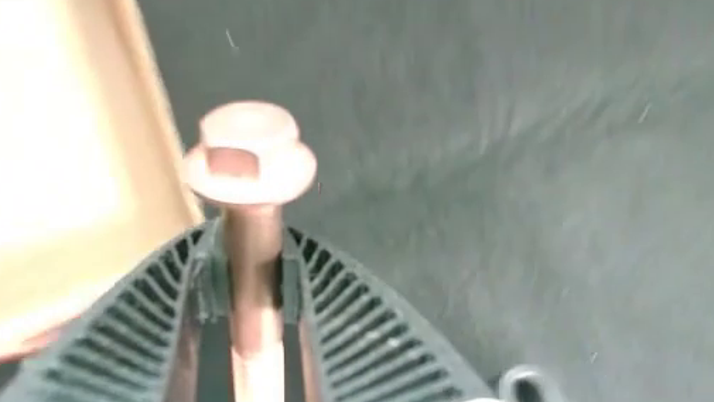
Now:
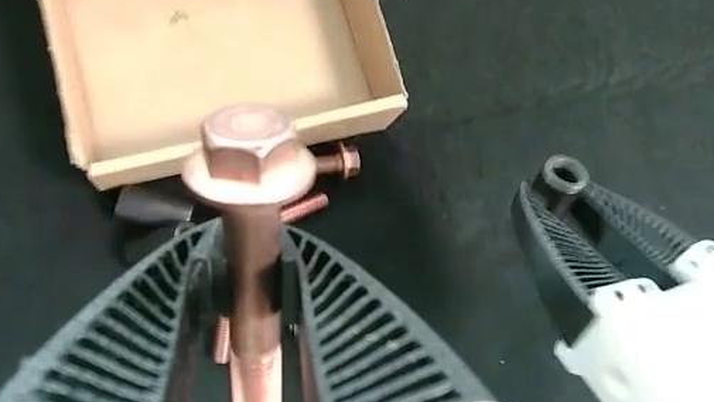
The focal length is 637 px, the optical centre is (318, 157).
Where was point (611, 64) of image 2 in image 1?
[511, 111]
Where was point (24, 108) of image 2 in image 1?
out of view
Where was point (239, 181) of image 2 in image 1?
moved
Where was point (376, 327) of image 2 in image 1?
on the gripper
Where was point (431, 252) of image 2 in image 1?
out of view
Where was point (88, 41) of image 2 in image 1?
out of view
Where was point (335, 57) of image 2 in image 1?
[133, 144]
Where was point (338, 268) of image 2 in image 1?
on the gripper
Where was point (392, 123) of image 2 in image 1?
hidden
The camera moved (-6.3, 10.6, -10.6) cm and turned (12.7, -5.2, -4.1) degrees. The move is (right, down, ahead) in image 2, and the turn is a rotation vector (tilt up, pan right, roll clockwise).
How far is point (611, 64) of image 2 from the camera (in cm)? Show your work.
In image 1: (511, 111)
Lens distortion: small
Without the rotation = (511, 111) rotated by (-12.7, 5.2, 4.1) degrees = (577, 271)
Shift in y = 271 - 64 = 207 px
Pixels from centre = 271 - 157 = 114 px
Depth = (focal length * move down - pixels from centre * move ahead) / shift = (637 * 10.6 - 114 * (-10.6)) / 207 = (6752.2 - (-1208.4)) / 207 = 7960.6 / 207 = 38.5 cm
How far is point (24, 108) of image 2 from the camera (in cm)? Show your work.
In image 1: out of view, so can't triangulate
Depth: about 33.6 cm
